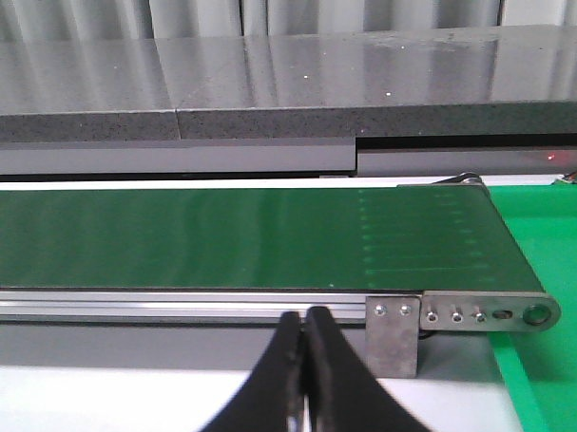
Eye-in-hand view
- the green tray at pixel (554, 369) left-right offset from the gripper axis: Right: 6.5 inches
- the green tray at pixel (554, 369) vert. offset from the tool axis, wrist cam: Down: 5.3 inches
